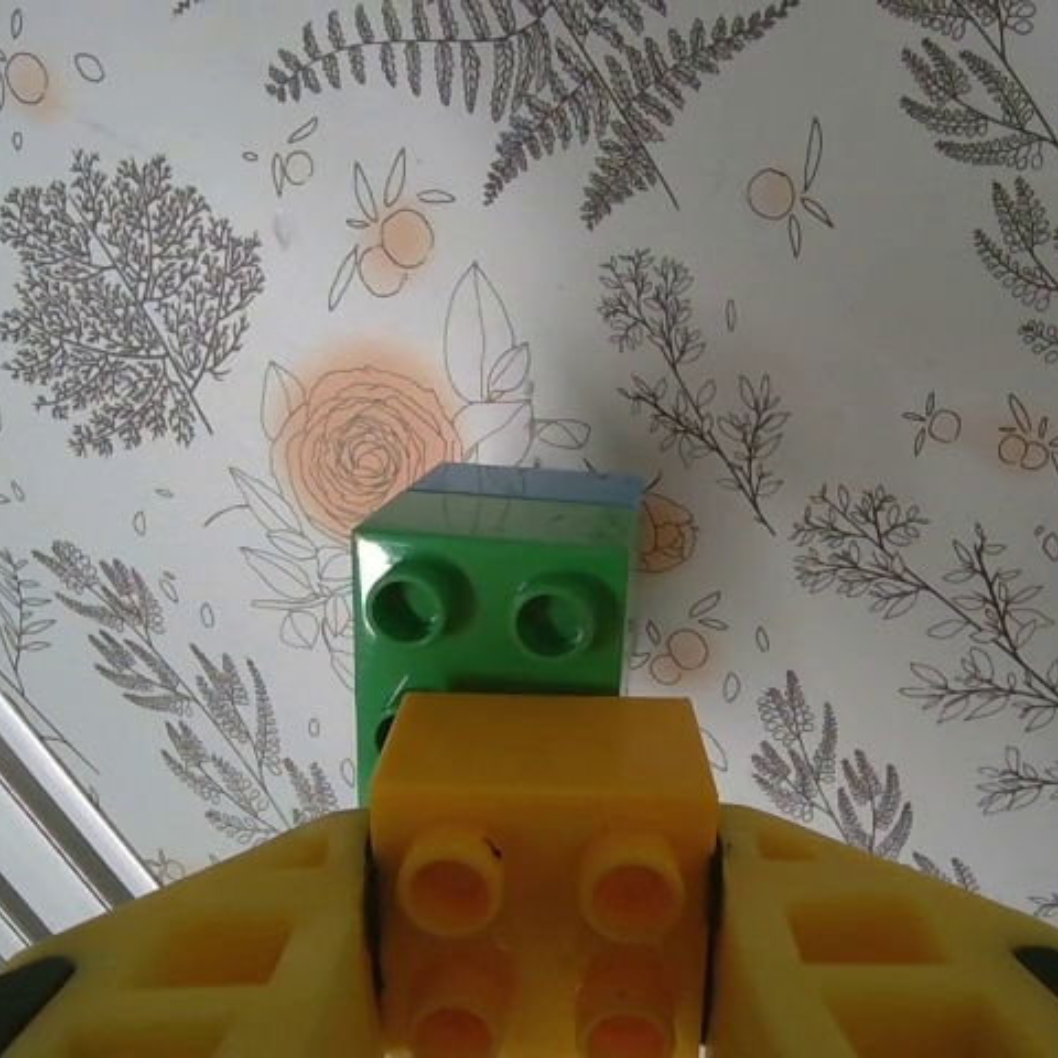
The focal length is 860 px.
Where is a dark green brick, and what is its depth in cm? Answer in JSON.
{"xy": [497, 600], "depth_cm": 9.5}
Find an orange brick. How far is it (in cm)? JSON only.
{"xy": [541, 882], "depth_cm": 7.8}
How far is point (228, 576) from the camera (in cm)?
18.8
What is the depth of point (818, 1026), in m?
0.056
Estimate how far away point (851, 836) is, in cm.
18.1
